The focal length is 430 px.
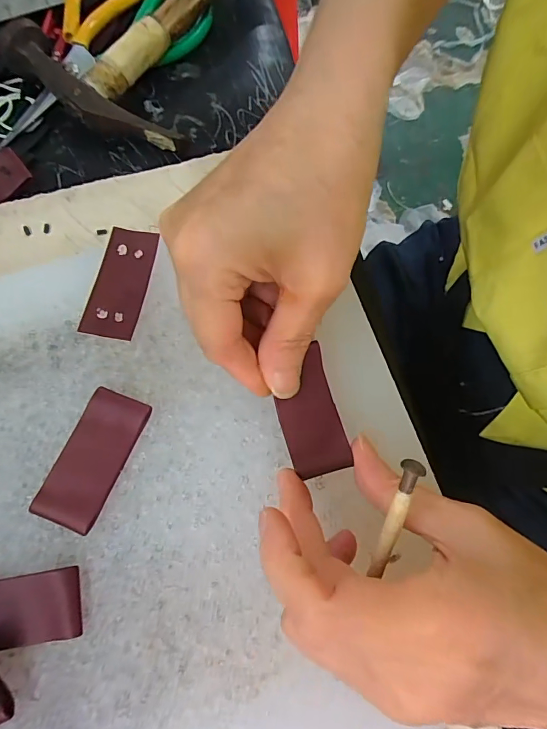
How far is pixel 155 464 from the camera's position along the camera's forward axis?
0.654 ft

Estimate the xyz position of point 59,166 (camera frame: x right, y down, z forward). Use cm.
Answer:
(-14.6, -13.5, 29.3)

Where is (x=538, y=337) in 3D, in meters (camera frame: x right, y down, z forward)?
(0.138, -0.014, 0.223)

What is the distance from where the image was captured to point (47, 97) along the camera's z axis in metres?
0.299

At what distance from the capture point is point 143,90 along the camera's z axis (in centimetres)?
30.9

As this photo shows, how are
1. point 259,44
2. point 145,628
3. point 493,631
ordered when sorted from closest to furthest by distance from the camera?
point 493,631 < point 145,628 < point 259,44

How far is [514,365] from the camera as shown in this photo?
0.799 feet

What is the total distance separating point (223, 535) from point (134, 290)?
5.03 inches

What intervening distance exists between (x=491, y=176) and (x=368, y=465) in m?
0.200

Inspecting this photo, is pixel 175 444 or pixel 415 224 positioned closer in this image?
pixel 175 444

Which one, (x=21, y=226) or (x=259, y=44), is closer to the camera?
(x=21, y=226)

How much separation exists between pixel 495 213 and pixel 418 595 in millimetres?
205

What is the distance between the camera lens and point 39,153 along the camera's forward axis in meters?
0.297

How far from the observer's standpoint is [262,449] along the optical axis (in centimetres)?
20.1

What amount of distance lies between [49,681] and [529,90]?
359 millimetres

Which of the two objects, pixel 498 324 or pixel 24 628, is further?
pixel 498 324

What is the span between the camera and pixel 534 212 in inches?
8.34

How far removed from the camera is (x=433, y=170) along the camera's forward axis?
48.48 inches

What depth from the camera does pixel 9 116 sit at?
11.91 inches

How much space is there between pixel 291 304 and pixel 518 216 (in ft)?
0.463

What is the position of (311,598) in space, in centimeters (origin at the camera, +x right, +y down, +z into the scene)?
(1.1, 6.6, 12.1)

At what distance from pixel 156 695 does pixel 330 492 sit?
108 mm

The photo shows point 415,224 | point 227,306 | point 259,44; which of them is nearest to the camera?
point 227,306
